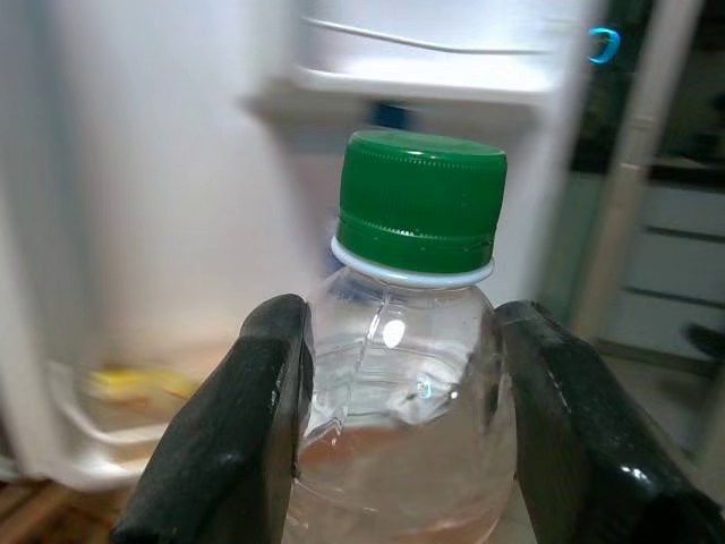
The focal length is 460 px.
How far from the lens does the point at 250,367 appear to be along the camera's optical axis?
6.8 centimetres

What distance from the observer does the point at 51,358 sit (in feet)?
0.892

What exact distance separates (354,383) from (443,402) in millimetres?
18

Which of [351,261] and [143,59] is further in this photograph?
[143,59]

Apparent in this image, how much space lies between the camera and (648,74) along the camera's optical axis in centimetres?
101.7

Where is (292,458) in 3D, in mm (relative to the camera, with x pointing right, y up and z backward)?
(-13, -33, -81)

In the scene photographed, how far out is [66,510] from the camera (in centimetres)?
32.0

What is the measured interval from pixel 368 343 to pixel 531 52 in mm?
277

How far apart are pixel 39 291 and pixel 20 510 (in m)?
0.165

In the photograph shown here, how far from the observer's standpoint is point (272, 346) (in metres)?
0.073

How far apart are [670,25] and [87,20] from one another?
113.6 centimetres

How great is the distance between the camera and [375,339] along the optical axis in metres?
0.086

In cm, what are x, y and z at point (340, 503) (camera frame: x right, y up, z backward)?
(-0.5, -4.9, -9.6)

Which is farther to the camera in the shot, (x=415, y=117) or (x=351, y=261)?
(x=415, y=117)

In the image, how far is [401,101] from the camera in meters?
0.259

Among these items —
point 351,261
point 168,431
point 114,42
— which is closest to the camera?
point 168,431

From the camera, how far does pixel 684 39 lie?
1.060 metres
